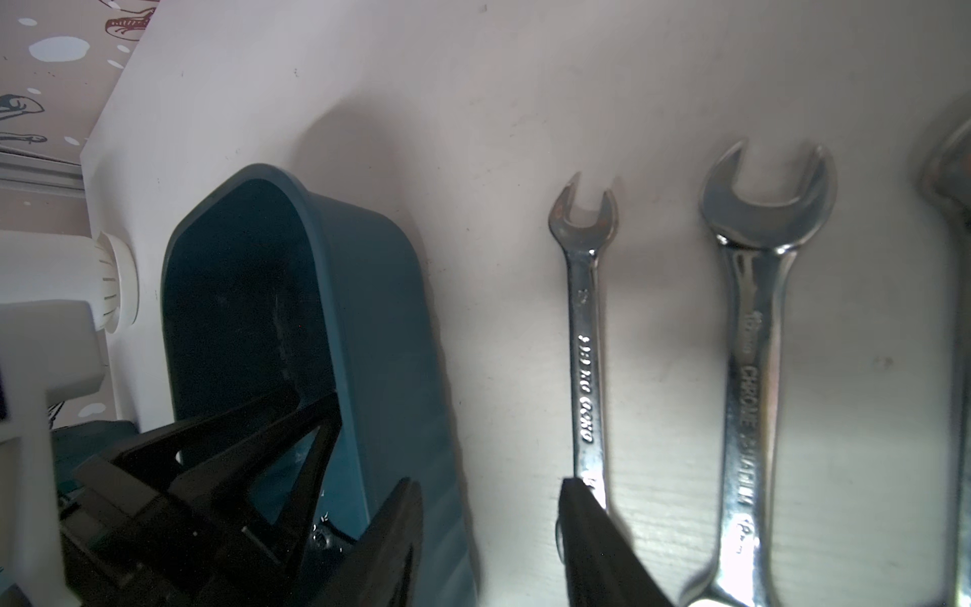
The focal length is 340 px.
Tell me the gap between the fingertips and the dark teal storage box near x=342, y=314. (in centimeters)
around 7.7 centimetres

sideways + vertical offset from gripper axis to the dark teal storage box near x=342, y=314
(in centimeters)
left: 5.4 centimetres, then up: 2.8 centimetres

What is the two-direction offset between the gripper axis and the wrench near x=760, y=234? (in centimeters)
right: 8.5 centimetres, then up: 5.8 centimetres

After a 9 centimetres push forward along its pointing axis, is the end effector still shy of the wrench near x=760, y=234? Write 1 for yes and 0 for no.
0

